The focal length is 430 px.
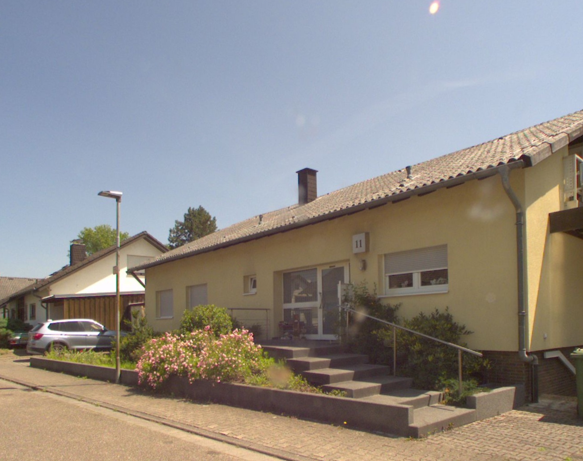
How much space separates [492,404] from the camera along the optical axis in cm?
667

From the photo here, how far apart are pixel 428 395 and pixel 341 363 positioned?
190cm

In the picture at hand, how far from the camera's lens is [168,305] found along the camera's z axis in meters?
18.3

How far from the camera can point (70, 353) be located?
14825 millimetres

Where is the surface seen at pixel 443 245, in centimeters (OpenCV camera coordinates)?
(315, 34, 932)

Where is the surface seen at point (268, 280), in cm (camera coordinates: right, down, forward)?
(-72, 150, 1320)

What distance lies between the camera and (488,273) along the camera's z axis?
329 inches

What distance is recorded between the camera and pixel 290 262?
41.1 ft

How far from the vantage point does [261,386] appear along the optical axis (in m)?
7.18

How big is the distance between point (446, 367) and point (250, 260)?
752 centimetres

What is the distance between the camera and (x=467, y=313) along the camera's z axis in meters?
8.51

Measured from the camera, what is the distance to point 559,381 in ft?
28.7

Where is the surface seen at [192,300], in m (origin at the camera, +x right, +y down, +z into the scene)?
(-3.98, 2.74, 16.90)

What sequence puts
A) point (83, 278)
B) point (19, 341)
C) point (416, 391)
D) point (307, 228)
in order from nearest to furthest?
point (416, 391) → point (307, 228) → point (19, 341) → point (83, 278)

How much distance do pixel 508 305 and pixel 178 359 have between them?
6431 millimetres

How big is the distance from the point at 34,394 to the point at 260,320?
6.50m

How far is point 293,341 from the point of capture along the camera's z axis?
10473 mm

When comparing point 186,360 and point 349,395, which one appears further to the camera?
point 186,360

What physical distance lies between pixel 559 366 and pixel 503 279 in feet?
8.18

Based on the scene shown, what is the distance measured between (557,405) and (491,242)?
305 centimetres

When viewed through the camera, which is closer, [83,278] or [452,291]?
[452,291]

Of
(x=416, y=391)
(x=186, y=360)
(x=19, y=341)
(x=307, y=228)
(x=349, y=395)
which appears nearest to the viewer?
(x=349, y=395)

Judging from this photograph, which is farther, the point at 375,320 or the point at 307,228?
the point at 307,228
